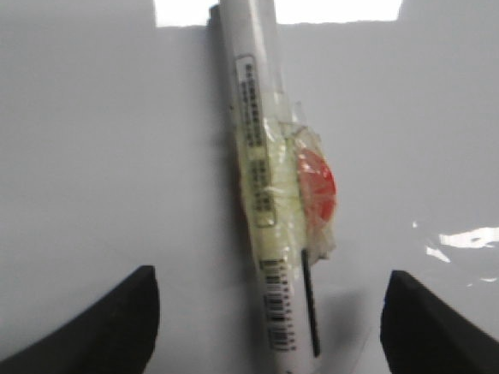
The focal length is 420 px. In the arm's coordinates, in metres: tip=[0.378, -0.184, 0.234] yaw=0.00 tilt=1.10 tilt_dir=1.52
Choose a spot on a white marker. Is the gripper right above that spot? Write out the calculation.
White marker: pixel (264, 204)
Going straight down, the gripper lands at: (273, 297)
Error right in the picture ~ -0.005 m
Error up in the picture ~ 0.017 m
Picture right, in the arm's axes = (cos(yaw), sin(yaw)) = (cos(0.00), sin(0.00)) = (1.000, 0.000)
Picture up, in the arm's axes = (-sin(yaw), cos(yaw)) = (0.000, 1.000)
Move = error right * picture right + error up * picture up = -0.005 * (1.000, 0.000) + 0.017 * (0.000, 1.000) = (-0.005, 0.017) m
Target = tip + move = (0.378, -0.184) + (-0.005, 0.017) = (0.373, -0.167) m
Distance to move = sqrt((-0.005)**2 + 0.017**2) = 0.018 m
Lined up (within 0.02 m)? 0.018 < 0.02, so yes
